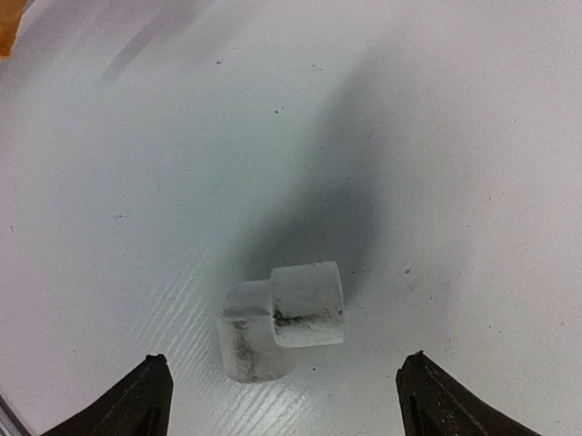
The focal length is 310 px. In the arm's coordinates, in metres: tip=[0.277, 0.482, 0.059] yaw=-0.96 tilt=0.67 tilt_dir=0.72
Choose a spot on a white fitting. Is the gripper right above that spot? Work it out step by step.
White fitting: pixel (289, 311)
Going straight down, the gripper lands at: (296, 353)
Error right in the image: about -0.002 m
Error up in the image: about 0.020 m
Image right, in the arm's axes = (cos(yaw), sin(yaw)) = (cos(-0.96), sin(-0.96)) = (0.574, -0.819)
Image up, in the arm's axes = (-sin(yaw), cos(yaw)) = (0.819, 0.574)
Move = error right * image right + error up * image up = -0.002 * (0.574, -0.819) + 0.020 * (0.819, 0.574) = (0.015, 0.013) m
Target = tip + move = (0.277, 0.482) + (0.015, 0.013) = (0.292, 0.495) m
Length of the move = sqrt(0.015^2 + 0.013^2) = 0.01985 m
Lined up (within 0.02 m)? 0.01985 < 0.02, so yes
